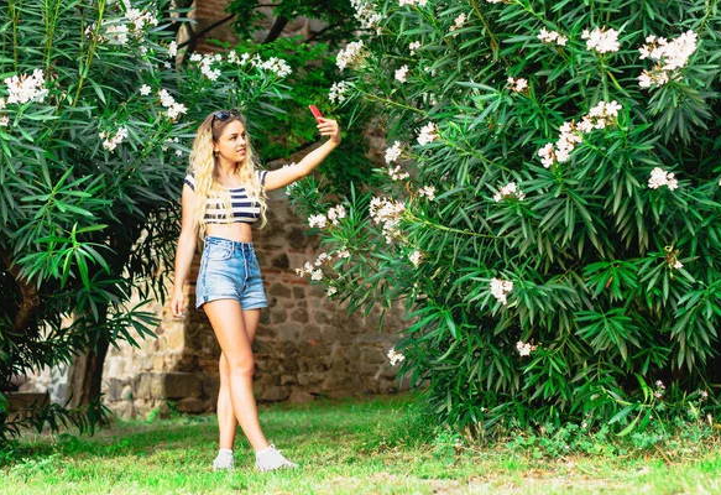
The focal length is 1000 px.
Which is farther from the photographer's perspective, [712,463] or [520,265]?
[520,265]

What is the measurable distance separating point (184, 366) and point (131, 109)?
19.4ft

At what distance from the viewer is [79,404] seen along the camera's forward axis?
10354 mm

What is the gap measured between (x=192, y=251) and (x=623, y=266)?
7.64 ft

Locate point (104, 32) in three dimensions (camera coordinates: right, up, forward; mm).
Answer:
(-1513, 1268, 5925)

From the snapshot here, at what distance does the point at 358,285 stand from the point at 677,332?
2.20m

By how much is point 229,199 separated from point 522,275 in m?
1.64

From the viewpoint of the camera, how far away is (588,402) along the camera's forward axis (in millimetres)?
5419

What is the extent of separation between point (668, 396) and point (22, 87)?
392 cm

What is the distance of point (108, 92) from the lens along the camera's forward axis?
20.4 ft

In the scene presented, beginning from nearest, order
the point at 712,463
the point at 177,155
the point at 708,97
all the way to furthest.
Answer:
the point at 712,463
the point at 708,97
the point at 177,155

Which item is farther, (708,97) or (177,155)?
(177,155)

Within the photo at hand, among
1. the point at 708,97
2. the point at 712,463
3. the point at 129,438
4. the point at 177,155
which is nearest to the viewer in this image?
the point at 712,463

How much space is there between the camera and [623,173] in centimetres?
501

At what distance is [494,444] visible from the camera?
5.73 metres

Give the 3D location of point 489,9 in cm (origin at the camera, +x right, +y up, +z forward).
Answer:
(73, 135, 566)

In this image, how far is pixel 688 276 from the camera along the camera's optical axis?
5.09 m

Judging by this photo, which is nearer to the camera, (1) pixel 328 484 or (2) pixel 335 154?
(1) pixel 328 484

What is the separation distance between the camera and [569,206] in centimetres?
512

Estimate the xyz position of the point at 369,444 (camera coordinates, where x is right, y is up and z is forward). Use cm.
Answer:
(6, -126, 641)

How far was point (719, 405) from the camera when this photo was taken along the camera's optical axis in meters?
5.49

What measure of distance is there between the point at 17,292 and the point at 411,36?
10.1ft

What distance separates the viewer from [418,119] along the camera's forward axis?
658cm
